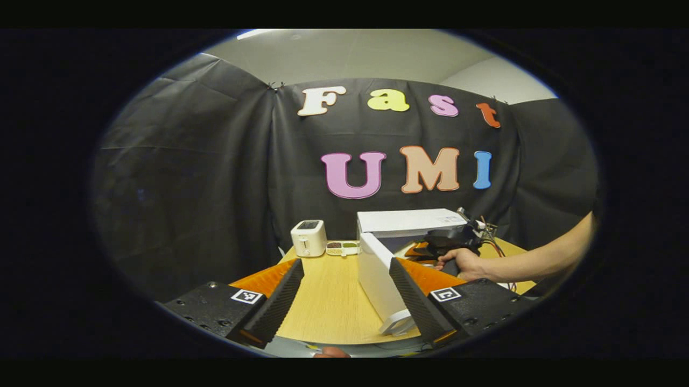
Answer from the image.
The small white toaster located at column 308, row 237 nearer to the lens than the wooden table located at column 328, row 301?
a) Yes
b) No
b
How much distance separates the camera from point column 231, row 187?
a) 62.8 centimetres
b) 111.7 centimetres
a
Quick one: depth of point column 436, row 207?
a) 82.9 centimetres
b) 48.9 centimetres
a
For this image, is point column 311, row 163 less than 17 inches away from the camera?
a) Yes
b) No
b
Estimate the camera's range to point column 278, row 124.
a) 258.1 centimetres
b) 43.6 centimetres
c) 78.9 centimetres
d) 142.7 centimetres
c
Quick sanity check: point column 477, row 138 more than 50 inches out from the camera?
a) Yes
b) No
b
